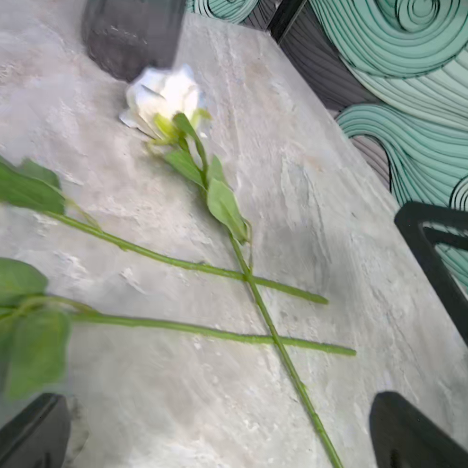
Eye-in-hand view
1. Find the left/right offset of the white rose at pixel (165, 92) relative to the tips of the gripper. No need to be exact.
Left 47 millimetres.
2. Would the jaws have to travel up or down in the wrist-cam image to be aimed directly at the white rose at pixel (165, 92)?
Up.
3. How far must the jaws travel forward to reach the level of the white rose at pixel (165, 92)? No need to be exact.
244 millimetres.
